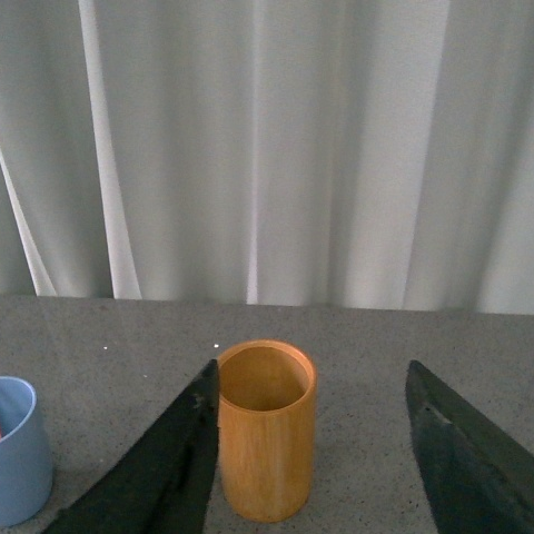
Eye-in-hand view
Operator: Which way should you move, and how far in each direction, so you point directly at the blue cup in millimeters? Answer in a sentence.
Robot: Move 207mm left and 228mm down to align with the blue cup.
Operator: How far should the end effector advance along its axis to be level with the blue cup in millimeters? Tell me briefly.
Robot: 130mm in the pointing direction.
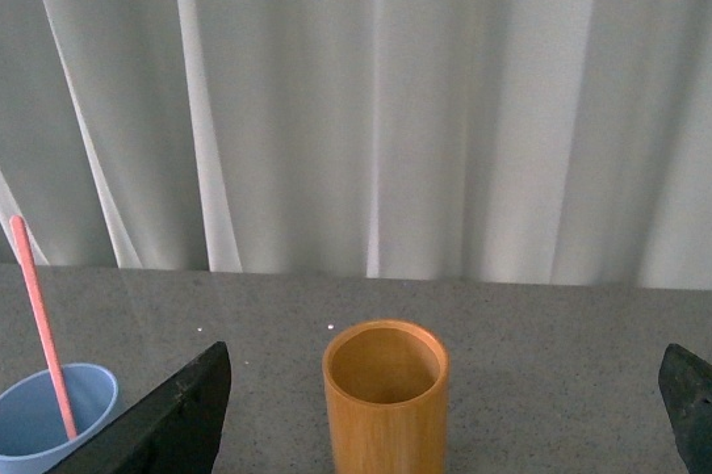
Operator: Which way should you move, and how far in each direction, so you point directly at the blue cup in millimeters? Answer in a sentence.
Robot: Move 264mm left and 227mm down to align with the blue cup.
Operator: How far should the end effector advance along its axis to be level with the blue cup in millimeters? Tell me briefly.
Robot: 165mm in the pointing direction.
